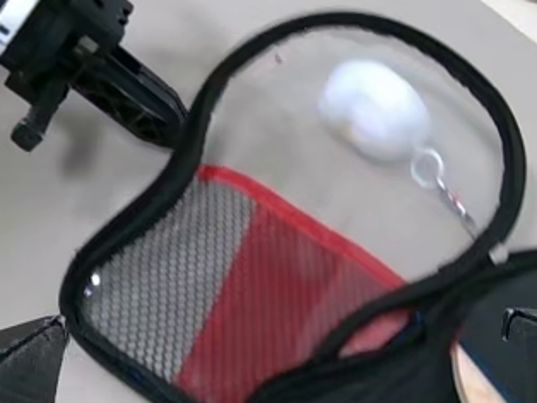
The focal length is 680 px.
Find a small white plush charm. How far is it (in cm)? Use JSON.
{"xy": [371, 108], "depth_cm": 37.4}
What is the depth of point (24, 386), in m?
0.09
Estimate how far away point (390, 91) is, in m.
0.38
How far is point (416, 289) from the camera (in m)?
0.31
